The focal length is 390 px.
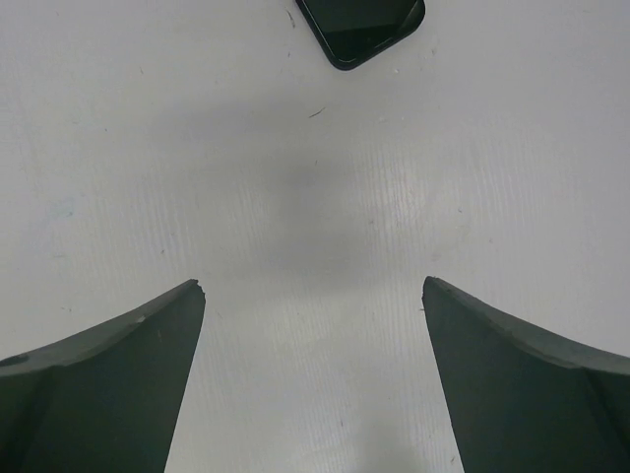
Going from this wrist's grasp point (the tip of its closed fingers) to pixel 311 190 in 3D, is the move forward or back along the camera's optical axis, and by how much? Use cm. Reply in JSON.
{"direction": "forward", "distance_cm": 14.6}

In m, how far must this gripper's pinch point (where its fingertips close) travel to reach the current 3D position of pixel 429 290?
0.04

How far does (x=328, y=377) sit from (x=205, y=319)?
0.11m

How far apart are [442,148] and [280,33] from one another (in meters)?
0.15

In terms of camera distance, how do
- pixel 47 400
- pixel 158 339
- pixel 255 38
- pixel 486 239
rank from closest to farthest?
pixel 47 400
pixel 158 339
pixel 255 38
pixel 486 239

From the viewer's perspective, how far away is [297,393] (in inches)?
12.71

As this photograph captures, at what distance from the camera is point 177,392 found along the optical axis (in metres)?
0.12

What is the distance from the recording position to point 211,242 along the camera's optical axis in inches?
11.91

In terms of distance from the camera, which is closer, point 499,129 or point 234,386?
point 499,129

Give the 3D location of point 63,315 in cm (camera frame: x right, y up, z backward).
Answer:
(-20.8, -6.1, -31.3)

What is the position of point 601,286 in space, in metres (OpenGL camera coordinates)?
(0.231, -0.036, -0.307)

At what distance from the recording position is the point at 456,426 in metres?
0.12

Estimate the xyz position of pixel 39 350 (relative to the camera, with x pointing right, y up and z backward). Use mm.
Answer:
(-59, -23, -81)

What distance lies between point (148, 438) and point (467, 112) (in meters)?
0.28

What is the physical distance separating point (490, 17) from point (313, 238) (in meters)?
0.21

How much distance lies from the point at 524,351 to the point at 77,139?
32.5 centimetres

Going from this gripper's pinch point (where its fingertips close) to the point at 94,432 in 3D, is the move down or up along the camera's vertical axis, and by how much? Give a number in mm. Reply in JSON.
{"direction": "down", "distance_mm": 21}

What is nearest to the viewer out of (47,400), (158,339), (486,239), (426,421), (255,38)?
(47,400)

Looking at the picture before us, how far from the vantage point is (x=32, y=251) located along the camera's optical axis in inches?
12.00

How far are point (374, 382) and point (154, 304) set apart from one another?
0.814 ft

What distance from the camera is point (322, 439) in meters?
0.33

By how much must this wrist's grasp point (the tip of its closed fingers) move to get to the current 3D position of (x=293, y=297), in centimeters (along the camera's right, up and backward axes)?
(-1.6, -2.7, -16.0)

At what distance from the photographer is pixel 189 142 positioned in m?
0.29

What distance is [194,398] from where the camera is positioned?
0.33 m

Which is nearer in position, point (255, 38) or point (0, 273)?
point (255, 38)

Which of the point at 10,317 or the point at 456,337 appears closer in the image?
the point at 456,337

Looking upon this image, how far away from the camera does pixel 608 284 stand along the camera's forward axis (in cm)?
30.7
